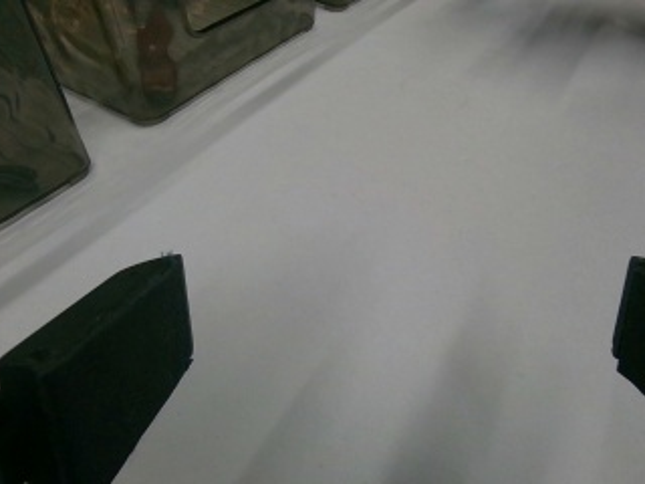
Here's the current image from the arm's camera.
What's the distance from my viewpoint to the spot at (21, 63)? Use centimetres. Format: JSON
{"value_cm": 15.3}
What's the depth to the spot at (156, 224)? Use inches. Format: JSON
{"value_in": 6.9}
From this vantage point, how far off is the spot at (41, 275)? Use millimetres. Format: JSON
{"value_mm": 159}
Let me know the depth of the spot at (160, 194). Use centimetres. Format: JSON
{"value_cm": 18.7}
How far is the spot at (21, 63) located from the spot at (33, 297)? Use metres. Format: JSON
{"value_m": 0.078}
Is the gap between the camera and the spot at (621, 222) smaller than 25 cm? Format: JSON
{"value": true}
